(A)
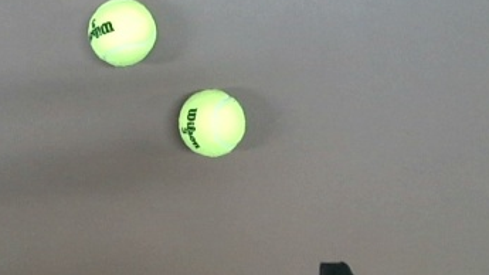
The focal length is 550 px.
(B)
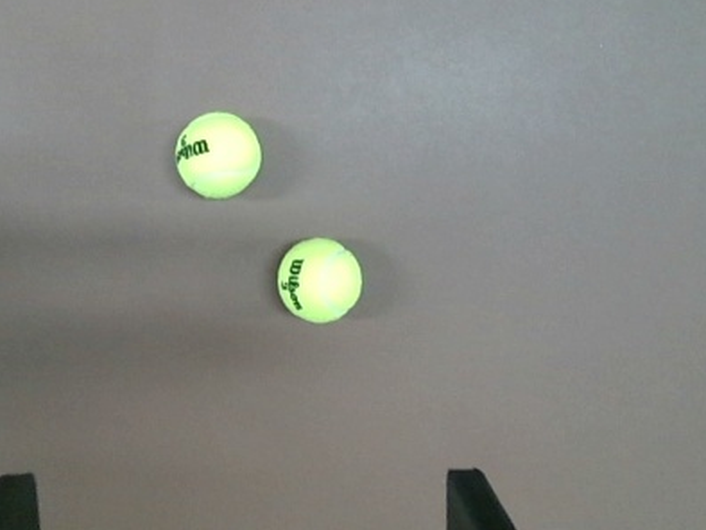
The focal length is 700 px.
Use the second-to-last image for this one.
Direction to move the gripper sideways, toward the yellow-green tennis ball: left.
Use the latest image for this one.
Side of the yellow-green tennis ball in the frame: left.
